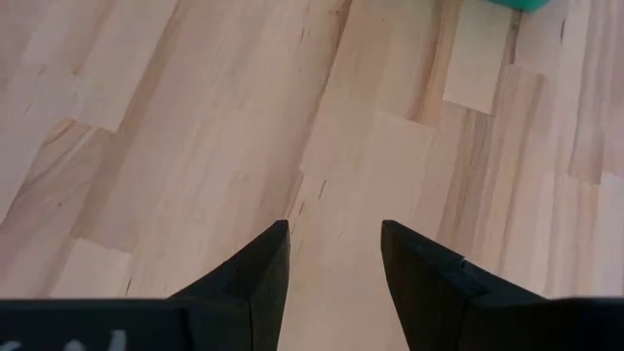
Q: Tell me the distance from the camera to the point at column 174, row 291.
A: 8.4 inches
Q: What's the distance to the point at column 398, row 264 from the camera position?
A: 3.6 inches
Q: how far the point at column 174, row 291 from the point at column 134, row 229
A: 2.0 inches
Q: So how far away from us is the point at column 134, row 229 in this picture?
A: 8.7 inches
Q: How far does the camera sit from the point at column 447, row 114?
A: 9.9 inches
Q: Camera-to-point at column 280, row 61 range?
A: 10.0 inches
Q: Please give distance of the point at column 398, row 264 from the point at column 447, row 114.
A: 7.8 inches
